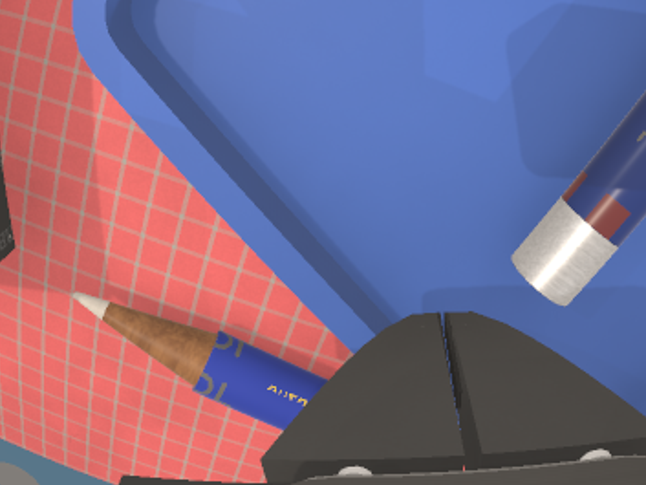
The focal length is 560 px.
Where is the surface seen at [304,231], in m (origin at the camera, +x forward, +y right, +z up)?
(0.134, -0.004, 0.003)

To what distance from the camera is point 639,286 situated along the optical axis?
136 millimetres

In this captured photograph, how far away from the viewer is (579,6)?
10.6 centimetres

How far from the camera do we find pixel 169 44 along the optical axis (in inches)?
4.64

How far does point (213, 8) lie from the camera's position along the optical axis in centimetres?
11.4

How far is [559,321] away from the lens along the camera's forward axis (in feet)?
0.468

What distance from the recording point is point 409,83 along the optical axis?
0.118 m

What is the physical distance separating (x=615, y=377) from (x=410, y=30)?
4.66 inches

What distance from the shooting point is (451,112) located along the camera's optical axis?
12.0 centimetres

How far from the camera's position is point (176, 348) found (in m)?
0.141

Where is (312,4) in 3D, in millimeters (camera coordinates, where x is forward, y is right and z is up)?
(112, -3, 51)

